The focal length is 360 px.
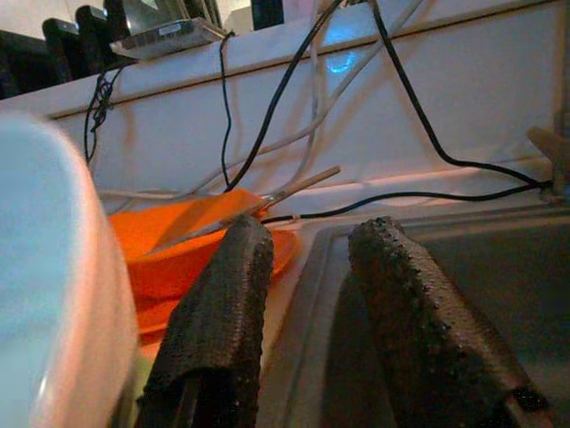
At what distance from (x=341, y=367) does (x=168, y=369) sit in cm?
17.8

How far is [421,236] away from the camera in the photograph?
35.2 cm

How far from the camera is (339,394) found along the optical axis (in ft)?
0.640

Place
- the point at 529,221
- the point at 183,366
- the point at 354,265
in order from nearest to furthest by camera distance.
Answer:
1. the point at 183,366
2. the point at 354,265
3. the point at 529,221

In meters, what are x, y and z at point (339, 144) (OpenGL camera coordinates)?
(0.068, 0.077, -0.436)

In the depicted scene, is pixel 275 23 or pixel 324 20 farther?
pixel 275 23

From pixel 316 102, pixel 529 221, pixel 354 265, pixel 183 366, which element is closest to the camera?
pixel 183 366

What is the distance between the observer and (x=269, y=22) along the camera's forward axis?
18.19 inches

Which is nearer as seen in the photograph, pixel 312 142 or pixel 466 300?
pixel 466 300

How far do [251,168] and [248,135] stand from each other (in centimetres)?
4.2

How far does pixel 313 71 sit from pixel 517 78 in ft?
0.704

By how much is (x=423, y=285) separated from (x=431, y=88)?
37.8cm

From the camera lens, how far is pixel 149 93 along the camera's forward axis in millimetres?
463

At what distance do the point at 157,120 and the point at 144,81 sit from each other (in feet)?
0.164

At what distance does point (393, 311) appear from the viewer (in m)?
0.074

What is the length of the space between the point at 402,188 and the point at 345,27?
0.193 m

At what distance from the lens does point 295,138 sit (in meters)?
0.411

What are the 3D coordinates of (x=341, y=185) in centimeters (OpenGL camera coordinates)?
(7.3, 2.7, -45.5)

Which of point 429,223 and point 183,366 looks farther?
point 429,223

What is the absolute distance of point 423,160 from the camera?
423mm

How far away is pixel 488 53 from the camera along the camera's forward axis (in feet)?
1.215

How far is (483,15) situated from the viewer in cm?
36.2

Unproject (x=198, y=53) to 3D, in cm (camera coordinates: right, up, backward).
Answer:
(-10.2, 18.3, -42.7)
